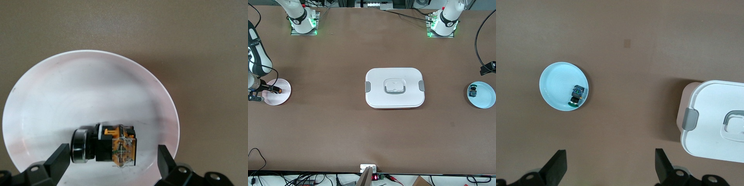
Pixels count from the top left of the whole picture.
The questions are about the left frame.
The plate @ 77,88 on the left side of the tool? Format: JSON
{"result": true}
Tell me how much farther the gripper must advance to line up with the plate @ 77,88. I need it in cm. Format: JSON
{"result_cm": 0.6}
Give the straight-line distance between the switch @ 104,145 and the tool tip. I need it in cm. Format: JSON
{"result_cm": 2.0}
